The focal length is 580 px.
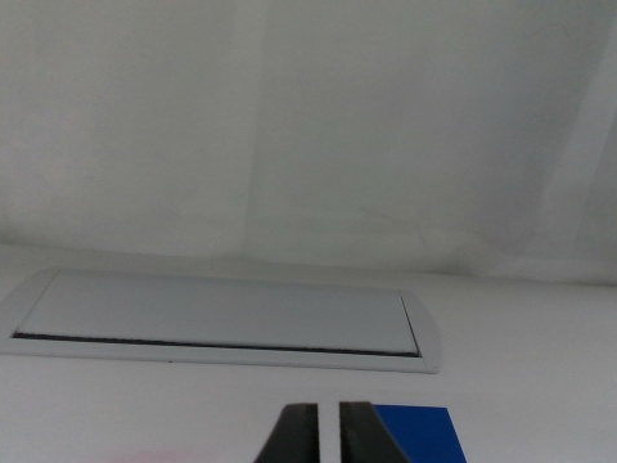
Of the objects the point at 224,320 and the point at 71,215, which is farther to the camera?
the point at 71,215

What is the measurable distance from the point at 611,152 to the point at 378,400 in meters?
0.324

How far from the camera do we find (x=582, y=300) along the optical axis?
20.91 inches

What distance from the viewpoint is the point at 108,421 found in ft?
1.155

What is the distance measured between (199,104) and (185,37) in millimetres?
53

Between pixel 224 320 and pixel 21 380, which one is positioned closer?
pixel 21 380

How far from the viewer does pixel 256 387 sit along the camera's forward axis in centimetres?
38.8

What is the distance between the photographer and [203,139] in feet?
1.646

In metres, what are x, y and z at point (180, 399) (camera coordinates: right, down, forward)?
(-0.080, 0.106, 0.372)

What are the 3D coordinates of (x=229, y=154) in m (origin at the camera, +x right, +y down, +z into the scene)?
(-0.068, -0.066, 0.509)

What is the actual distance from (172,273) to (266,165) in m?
0.126

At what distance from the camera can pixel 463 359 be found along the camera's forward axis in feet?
1.433

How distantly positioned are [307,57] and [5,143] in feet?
0.864

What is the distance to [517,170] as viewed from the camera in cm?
52.3

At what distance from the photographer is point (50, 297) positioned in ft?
1.531

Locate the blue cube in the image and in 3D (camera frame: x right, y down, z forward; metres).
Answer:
(411,435), at (0.052, 0.103, 0.293)

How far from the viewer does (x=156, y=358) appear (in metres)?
0.406

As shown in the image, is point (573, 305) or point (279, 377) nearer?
point (279, 377)
